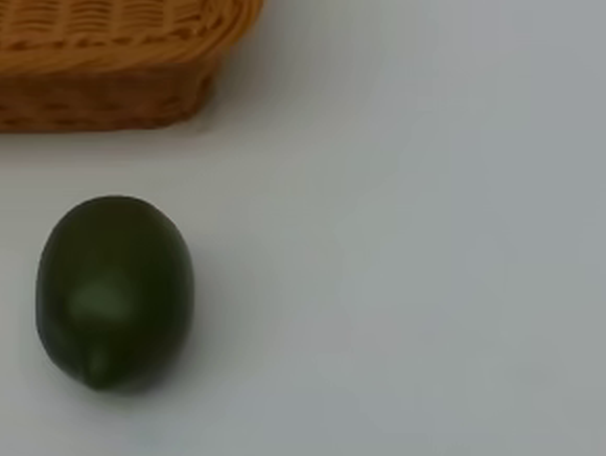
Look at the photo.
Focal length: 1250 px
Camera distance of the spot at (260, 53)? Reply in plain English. Measured from the camera, the spot at (260, 53) is 57.1 cm away.
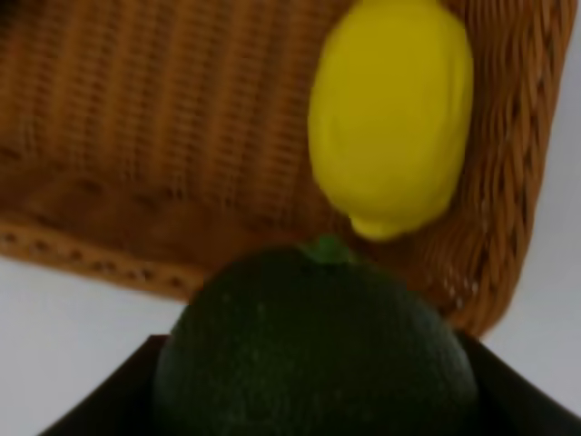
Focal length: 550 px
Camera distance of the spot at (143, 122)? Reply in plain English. Measured from the camera, the spot at (143, 122) is 26.3 cm away.
